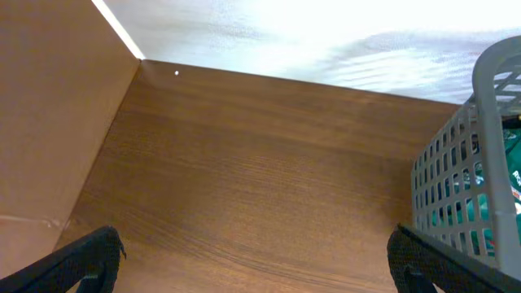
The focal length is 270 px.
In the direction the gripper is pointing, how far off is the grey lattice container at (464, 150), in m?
0.213 m.

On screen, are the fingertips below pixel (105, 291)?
No.

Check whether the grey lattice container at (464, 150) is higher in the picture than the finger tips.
Yes.

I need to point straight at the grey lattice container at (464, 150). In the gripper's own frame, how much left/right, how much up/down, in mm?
Right: 245 mm and down: 70 mm.

